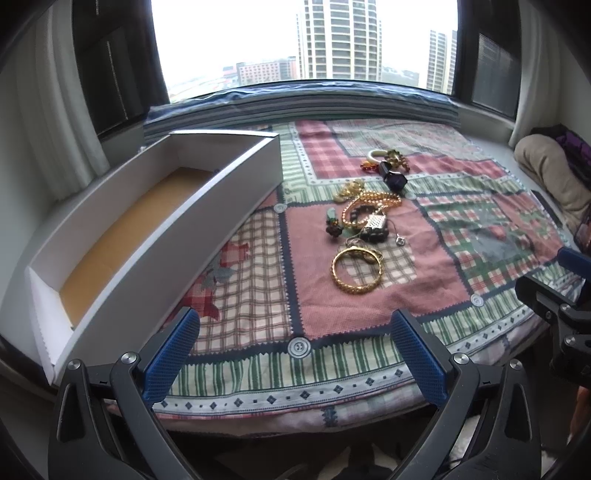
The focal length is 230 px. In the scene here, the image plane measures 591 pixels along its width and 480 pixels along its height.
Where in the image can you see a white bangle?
[377, 155]

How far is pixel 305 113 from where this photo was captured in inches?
25.89

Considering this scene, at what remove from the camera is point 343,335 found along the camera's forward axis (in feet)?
0.737

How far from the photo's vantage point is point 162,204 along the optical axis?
1.387 feet

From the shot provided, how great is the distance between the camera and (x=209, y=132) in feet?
1.367

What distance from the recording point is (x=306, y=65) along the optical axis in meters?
0.675

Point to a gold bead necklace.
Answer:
(373, 201)

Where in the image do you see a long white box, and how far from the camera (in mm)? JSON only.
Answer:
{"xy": [148, 222], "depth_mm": 389}

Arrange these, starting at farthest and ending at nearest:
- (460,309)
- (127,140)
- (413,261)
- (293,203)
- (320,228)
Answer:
(127,140) > (293,203) > (320,228) > (413,261) > (460,309)

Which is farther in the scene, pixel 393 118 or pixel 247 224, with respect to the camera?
pixel 393 118

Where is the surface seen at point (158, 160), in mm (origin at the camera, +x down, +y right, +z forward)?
(-206, -330, 461)

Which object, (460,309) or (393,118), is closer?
(460,309)

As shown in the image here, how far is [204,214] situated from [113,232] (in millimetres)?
292

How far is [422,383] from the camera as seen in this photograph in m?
0.069

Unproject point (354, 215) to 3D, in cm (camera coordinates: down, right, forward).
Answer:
(-4.7, 9.7, 35.3)

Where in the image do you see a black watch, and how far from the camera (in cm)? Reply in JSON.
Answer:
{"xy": [394, 179], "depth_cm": 38.8}

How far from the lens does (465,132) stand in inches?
27.18

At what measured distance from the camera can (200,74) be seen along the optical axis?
64.7 cm

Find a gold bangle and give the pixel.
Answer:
[355,270]

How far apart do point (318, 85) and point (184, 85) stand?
52.6 centimetres

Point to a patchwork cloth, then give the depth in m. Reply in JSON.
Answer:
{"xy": [259, 266], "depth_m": 0.300}

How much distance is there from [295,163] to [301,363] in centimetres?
41.3

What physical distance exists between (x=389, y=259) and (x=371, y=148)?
361mm
